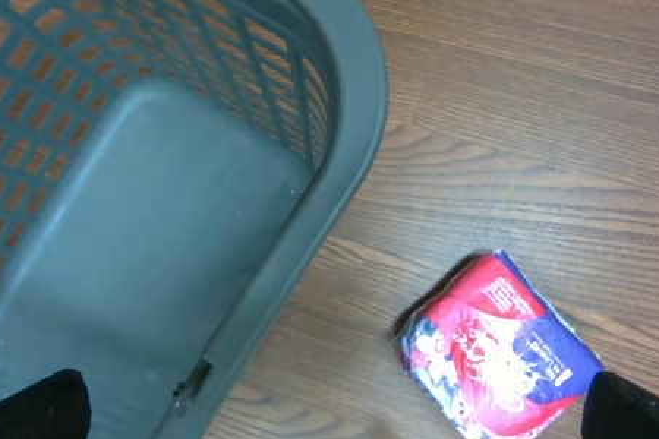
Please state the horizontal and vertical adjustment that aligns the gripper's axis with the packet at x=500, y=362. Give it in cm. Right: 13.6 centimeters / down: 18.8 centimeters.
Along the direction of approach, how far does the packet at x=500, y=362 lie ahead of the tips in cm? About 22.1 centimeters.
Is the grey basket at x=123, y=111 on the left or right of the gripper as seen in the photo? Left.
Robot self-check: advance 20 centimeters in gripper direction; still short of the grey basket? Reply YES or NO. YES.
